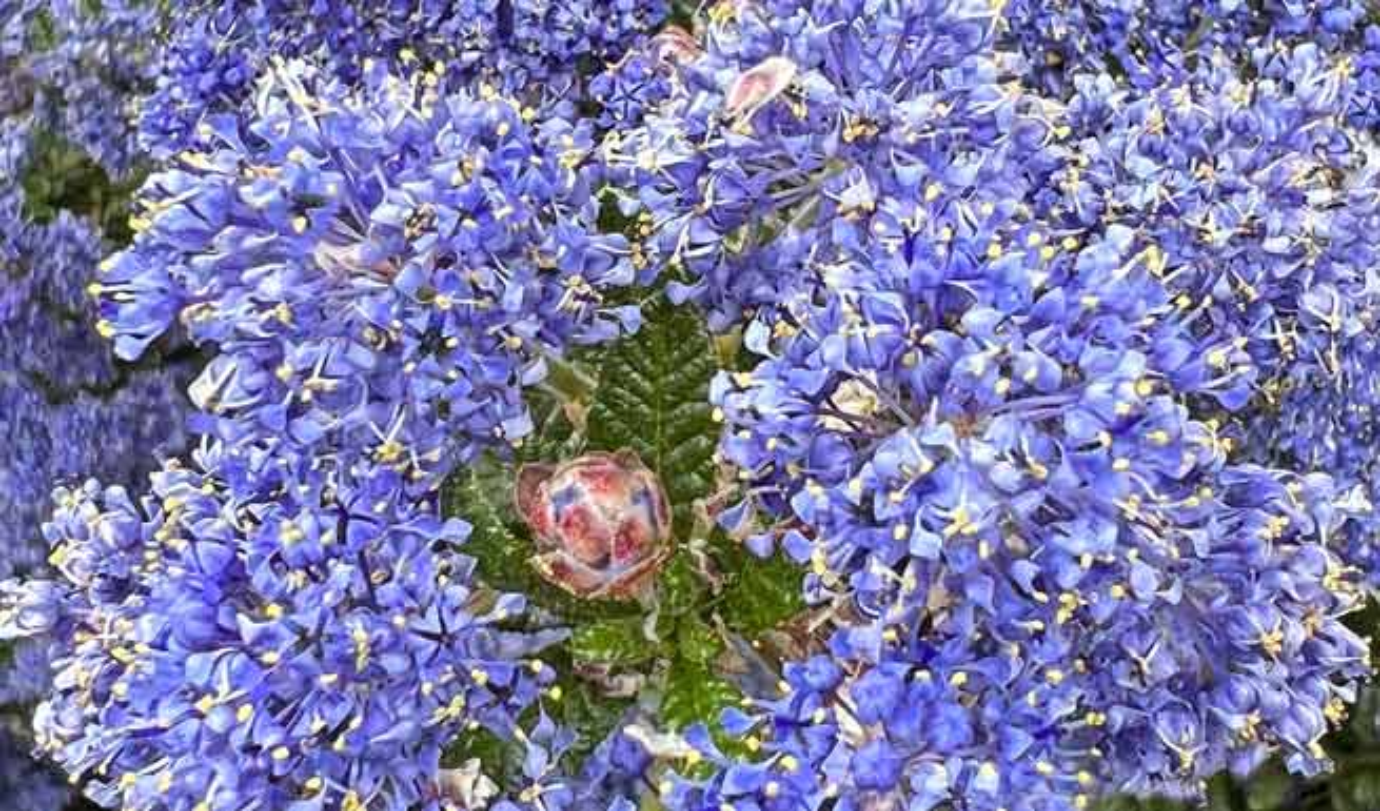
* **breadth of the green leaf at (662, 403):** 0.4 inches
* **the blue flower cluster at (371, 270) width across:** 1.5 inches
* **d(the blue flower cluster at (371, 270), the green leaf at (662, 403)):** 1.0 inches
